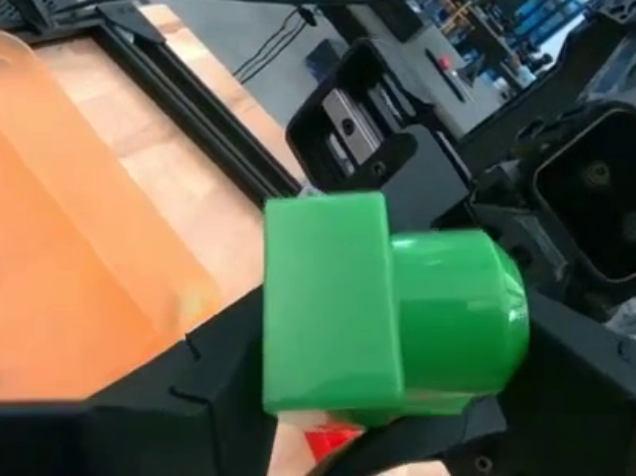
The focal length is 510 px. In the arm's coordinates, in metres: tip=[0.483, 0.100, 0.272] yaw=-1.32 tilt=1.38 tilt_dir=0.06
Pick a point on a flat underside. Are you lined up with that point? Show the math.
Flat underside: at (280, 346)
Where the gripper would land if it went straight down: below the picture
Error right in the picture ≈ -0.028 m
Error up in the picture ≈ -0.033 m, after correcting for the viewing angle (in raw pixels, the point is above the landing spot)
Picture right, in the arm's axes = (cos(yaw), sin(yaw)) = (cos(-1.32), sin(-1.32)) = (0.248, -0.969)
Picture up, in the arm's axes = (-sin(yaw), cos(yaw)) = (0.969, 0.248)
Move = error right · picture right + error up · picture up = -0.028 · (0.248, -0.969) + (-0.033) · (0.969, 0.248) = (-0.039, 0.019) m
New position = tip + move = (0.483, 0.100) + (-0.039, 0.019) = (0.444, 0.119) m
Length of the move = √((-0.039)² + 0.019²) = 0.043 m
Lined up (within 0.02 m)? 0.043 ≥ 0.02, so no
